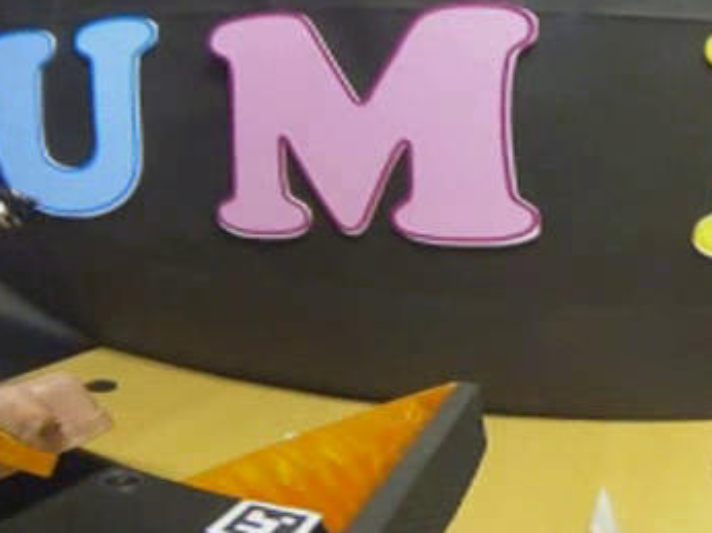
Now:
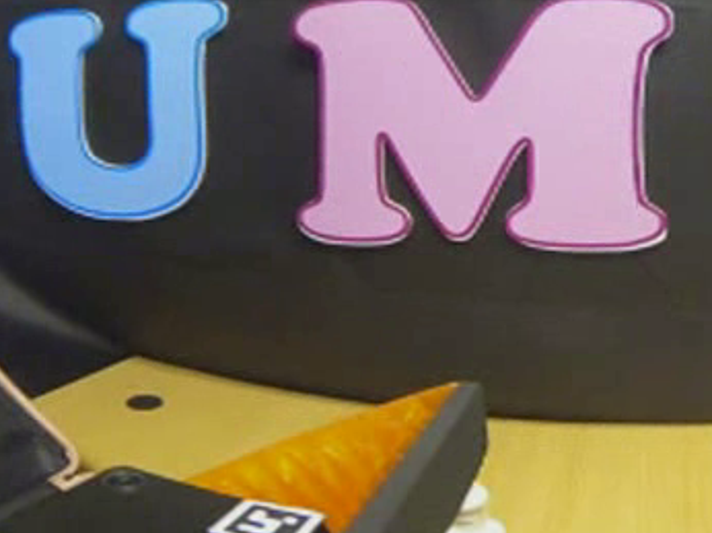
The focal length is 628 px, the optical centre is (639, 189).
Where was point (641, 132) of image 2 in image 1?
[510, 133]
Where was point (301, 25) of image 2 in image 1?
[215, 40]
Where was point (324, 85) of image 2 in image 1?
[234, 93]
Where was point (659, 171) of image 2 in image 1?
[529, 169]
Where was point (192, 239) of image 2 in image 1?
[133, 234]
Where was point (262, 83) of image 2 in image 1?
[187, 92]
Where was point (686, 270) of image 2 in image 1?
[566, 265]
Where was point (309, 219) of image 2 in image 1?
[226, 214]
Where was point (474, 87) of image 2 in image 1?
[359, 93]
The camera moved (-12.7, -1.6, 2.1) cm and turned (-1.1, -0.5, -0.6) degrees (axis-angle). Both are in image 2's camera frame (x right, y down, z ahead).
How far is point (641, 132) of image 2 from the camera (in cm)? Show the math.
In image 1: (510, 133)
Lens distortion: too large to triangulate
Depth by eye ≈ 60.4 cm
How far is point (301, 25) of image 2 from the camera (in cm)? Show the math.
In image 1: (215, 40)
Lens distortion: too large to triangulate
Depth by eye ≈ 55.6 cm
